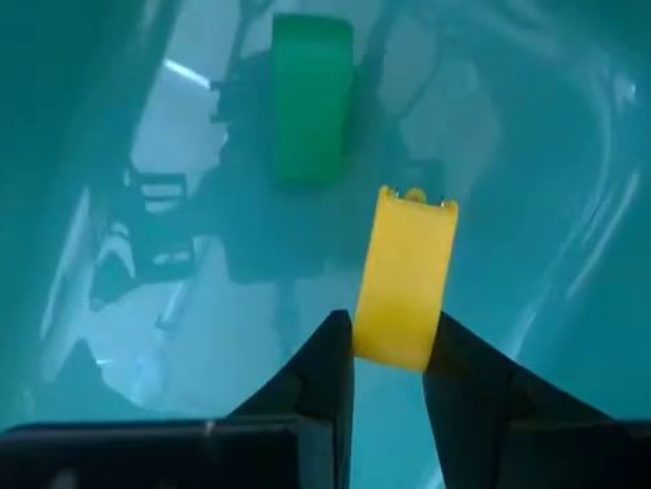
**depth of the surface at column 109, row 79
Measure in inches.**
4.7

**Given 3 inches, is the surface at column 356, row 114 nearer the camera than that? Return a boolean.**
False

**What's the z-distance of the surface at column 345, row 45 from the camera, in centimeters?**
10.3

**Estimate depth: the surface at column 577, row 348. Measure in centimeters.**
14.8

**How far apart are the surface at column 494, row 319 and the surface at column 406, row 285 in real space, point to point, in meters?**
0.081

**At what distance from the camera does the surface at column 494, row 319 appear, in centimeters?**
15.6

